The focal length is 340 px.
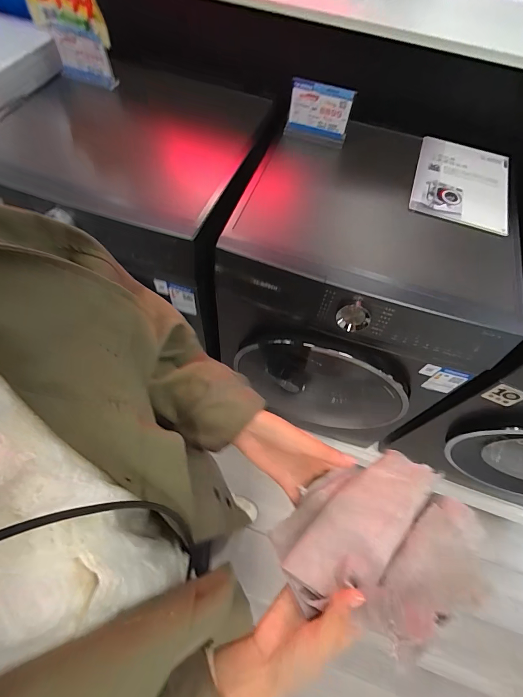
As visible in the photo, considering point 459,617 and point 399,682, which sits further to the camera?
point 459,617

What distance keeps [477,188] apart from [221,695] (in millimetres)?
983

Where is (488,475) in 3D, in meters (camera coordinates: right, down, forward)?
(0.708, 0.394, 1.057)

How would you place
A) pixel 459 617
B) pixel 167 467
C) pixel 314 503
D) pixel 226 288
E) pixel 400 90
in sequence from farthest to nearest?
1. pixel 459 617
2. pixel 400 90
3. pixel 226 288
4. pixel 314 503
5. pixel 167 467

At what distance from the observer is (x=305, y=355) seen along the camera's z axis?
3.513 feet

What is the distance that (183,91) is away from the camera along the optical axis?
1.04 metres

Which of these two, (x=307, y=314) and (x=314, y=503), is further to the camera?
(x=307, y=314)

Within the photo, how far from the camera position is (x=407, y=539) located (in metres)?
0.28

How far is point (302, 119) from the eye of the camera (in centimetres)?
84.5

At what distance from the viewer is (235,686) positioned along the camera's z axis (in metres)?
0.27

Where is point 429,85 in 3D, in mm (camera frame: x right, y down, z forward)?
(426, -667, 862)

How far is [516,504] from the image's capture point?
1275 millimetres

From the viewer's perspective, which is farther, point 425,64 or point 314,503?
point 425,64

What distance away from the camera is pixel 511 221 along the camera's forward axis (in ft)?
2.45

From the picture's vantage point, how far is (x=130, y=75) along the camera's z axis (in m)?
1.05

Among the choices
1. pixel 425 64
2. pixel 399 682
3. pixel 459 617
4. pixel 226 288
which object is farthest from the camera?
pixel 459 617

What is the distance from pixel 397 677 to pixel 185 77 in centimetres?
199.7

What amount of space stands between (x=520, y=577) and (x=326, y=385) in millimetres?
1141

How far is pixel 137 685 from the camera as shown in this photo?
189 millimetres

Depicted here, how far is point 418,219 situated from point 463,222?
3.60 inches

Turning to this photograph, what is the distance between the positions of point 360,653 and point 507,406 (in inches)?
40.59

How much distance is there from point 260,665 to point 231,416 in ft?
0.67

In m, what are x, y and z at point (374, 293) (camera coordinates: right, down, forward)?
(0.211, -0.103, 0.638)
